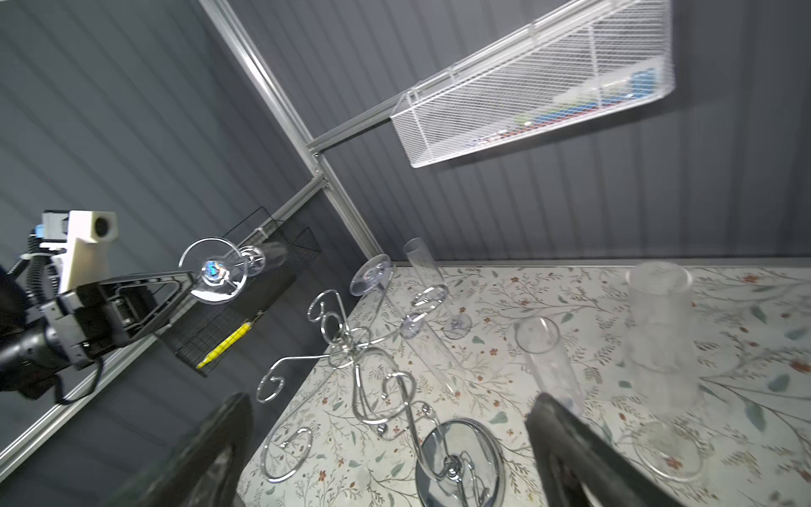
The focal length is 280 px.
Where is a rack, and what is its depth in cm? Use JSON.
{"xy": [584, 64], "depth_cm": 36.9}
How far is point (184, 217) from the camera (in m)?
0.68
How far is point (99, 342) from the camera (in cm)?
28.4
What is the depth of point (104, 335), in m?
0.28
